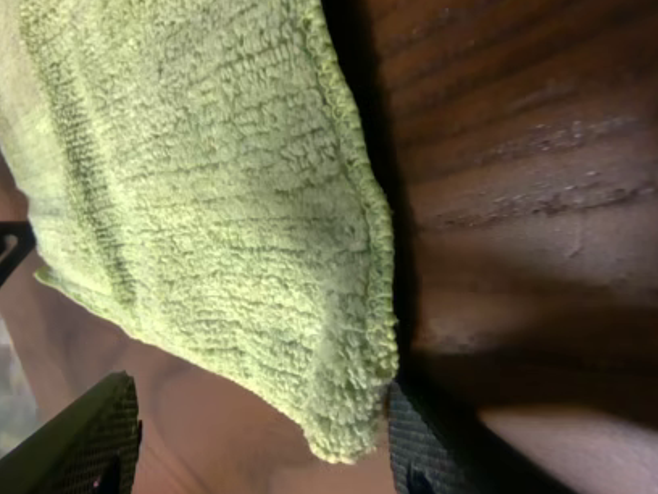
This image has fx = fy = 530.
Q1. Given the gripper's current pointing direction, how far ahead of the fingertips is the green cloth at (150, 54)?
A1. I'd say 6 centimeters.

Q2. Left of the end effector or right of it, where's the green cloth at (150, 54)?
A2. Pretty sure it's left.

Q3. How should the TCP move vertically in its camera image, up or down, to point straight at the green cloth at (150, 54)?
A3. Looks like up.

